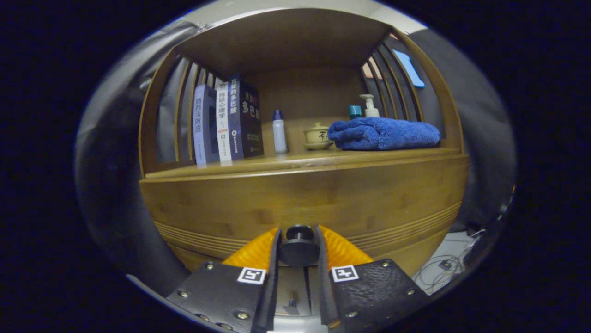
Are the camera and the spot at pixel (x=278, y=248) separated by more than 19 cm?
No

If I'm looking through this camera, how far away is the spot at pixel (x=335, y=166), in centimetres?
Approximately 14.2 cm

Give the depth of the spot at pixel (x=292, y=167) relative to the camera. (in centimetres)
Approximately 14.7 cm

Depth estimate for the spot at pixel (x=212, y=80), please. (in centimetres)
Approximately 35.3 cm

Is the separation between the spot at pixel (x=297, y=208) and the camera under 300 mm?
Yes

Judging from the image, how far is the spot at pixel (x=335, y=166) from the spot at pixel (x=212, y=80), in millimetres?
Approximately 523 mm

